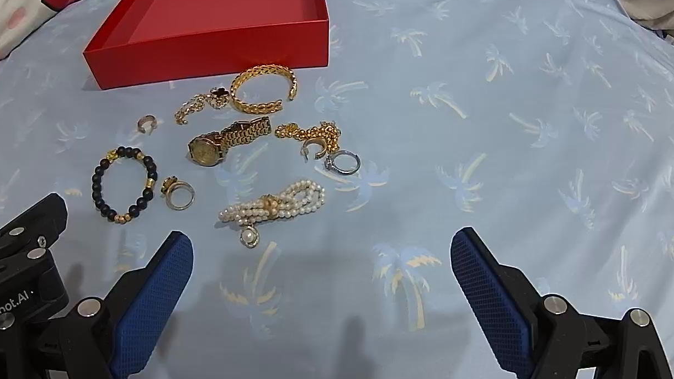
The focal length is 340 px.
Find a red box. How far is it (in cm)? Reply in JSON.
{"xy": [215, 11], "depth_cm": 39.0}
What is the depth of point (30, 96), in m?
0.299
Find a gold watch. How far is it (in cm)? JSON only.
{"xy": [208, 148], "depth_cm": 23.3}
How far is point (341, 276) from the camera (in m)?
0.188
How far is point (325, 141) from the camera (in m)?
0.253
